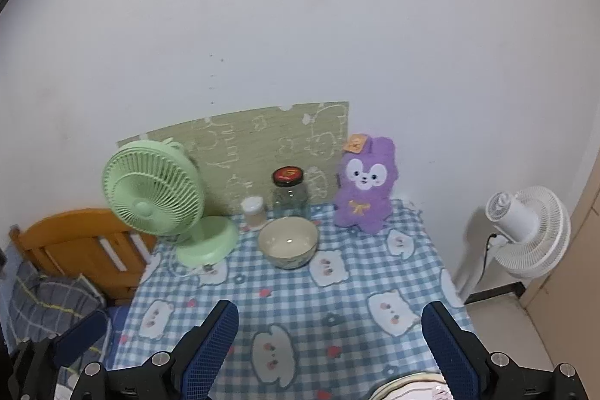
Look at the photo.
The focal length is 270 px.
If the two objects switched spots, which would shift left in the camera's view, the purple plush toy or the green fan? the purple plush toy
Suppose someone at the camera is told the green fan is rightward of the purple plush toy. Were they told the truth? no
